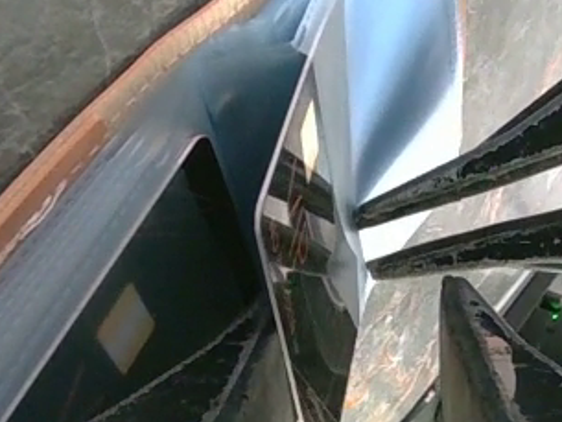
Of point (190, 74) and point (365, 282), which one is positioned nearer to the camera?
point (190, 74)

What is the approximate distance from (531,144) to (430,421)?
0.653ft

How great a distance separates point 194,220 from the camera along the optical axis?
0.116m

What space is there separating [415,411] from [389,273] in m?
0.139

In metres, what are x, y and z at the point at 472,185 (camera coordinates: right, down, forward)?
(0.038, -0.005, 0.154)

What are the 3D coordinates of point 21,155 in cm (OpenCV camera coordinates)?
(-3.2, -0.7, 10.2)

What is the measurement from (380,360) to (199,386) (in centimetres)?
15.1

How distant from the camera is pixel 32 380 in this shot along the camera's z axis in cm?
9.8

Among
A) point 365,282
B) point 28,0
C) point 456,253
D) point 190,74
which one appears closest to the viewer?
point 28,0

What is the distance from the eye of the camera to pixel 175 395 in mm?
93

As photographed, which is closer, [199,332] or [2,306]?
[2,306]

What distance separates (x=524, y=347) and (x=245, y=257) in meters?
0.048

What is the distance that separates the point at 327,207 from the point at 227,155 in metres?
0.031

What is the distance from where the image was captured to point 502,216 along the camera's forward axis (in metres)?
0.310

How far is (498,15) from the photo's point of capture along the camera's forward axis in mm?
227

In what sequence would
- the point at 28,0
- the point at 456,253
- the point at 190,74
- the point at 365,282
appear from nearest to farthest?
1. the point at 28,0
2. the point at 190,74
3. the point at 456,253
4. the point at 365,282

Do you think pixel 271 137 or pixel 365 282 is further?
pixel 365 282

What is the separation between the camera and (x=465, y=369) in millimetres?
102

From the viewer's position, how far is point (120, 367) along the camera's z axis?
0.360 feet

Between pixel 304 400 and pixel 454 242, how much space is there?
4.2 cm

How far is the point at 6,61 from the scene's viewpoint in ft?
0.313

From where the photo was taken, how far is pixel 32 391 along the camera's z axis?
9.8 centimetres

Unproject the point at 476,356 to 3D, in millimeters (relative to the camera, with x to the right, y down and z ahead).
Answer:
(25, 19, 101)
